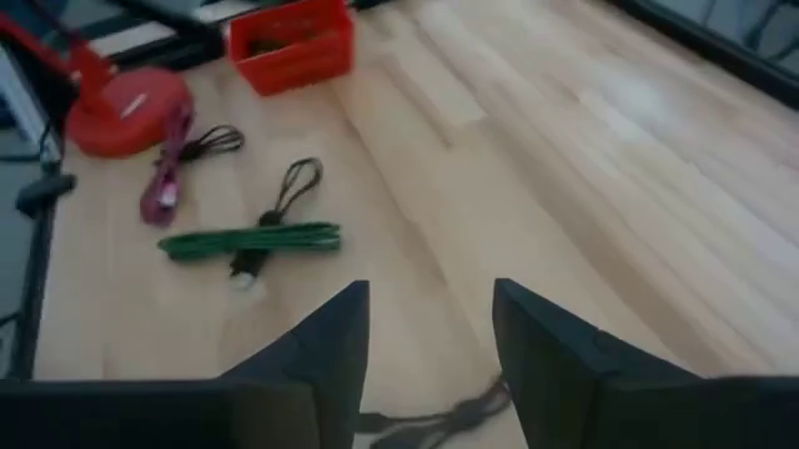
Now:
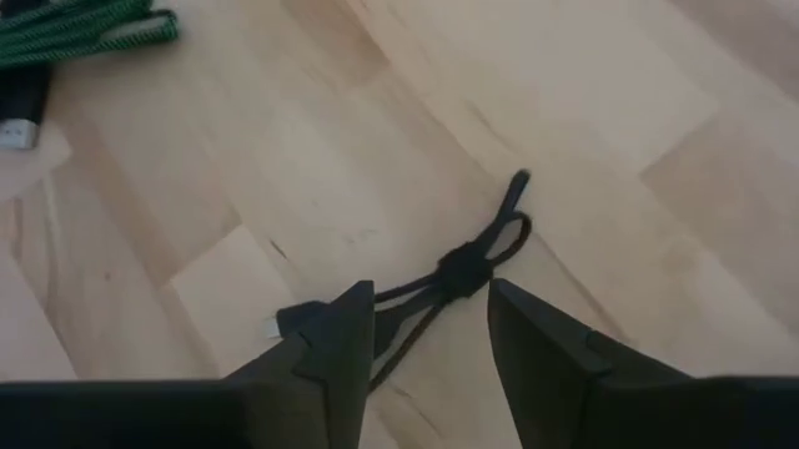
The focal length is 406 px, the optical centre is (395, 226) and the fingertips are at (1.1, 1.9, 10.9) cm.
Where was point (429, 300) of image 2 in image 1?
[442, 428]
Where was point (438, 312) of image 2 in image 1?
[448, 437]
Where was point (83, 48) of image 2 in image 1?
[293, 247]
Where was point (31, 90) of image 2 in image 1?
[258, 261]
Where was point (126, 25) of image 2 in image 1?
[319, 240]
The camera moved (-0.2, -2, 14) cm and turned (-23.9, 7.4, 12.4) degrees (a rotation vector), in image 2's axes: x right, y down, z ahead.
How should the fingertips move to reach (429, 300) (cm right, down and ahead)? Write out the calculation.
Match in image 1: (442, 428)
Lens distortion: small
Corrected for the turn = (442, 428) rotated by (23.9, -7.4, -12.4) degrees = (407, 237)
Parallax in y = 237 − 300 = -63 px
Pixels from centre = 237 − 226 = 11 px
Depth = (focal length × move down − pixels from centre × move ahead) / parallax = (406 × (-2) − 11 × 14) / (-63) = (-812 − 154) / (-63) = -966 / (-63) = 15.3 cm
Right of the camera = (x − centre x) × depth / focal length = (429 − 395) × 15.3 / 406 = 1.3 cm
Down from the camera = (y − centre y) × depth / focal length = (300 − 226) × 15.3 / 406 = 2.8 cm
From the fingertips = (right, down, depth) − fingertips = (1.3, 2.8, 15.3) − (1.1, 1.9, 10.9) = (0.2, 0.9, 4.4) cm
Is that point where the fingertips would close? no
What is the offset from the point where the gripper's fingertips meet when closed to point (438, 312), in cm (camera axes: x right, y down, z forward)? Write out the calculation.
Match in image 1: (448, 437)
Lens distortion: small
Corrected for the turn = (448, 437) rotated by (23.9, -7.4, -12.4) degrees = (414, 242)
Parallax in y = 242 − 312 = -70 px
Pixels from centre = 242 − 226 = 16 px
Depth = (focal length × move down − pixels from centre × move ahead) / parallax = (406 × (-2) − 16 × 14) / (-70) = (-812 − 224) / (-70) = -1036 / (-70) = 14.8 cm
Right of the camera = (x − centre x) × depth / focal length = (438 − 395) × 14.8 / 406 = 1.6 cm
Down from the camera = (y − centre y) × depth / focal length = (312 − 226) × 14.8 / 406 = 3.1 cm
From the fingertips = (right, down, depth) − fingertips = (1.6, 3.1, 14.8) − (1.1, 1.9, 10.9) = (0.5, 1.2, 3.9) cm
Is that point where the fingertips would close? no
